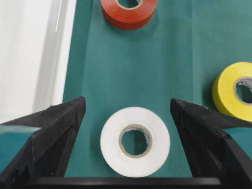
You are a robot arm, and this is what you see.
**Question:** The white tape located at (135,118) and the point at (131,29): which of them is farther from the lens?
**Answer:** point at (131,29)

**Question:** What's the camera depth reading for the point at (212,85)? Measure in cm. Leave out the unit.
**Answer:** 31.9

**Question:** Is it more than 70 cm from the camera to the point at (120,96)? Answer yes or no.
**Answer:** No

**Question:** The point at (122,62) vs the point at (198,122): how much deeper into the scene is the first? Measure in cm. Leave out the unit.
**Answer:** 20.5

**Question:** If I'm looking through this camera, how far away is the point at (13,66)? Measure in cm. Leave out the unit.
**Answer:** 30.8

**Question:** What's the distance between the white tape located at (135,118) and the point at (122,62)? Measure in cm. Leave out the unit.
**Answer:** 8.0

**Question:** Estimate how far from the lens the point at (109,137) is. Measure in cm. Leave out the unit.
**Answer:** 27.2

**Question:** Could you tell me how far apart the point at (120,96) and the point at (198,122) really are? Measure in cm. Leave out the unit.
**Answer:** 19.5

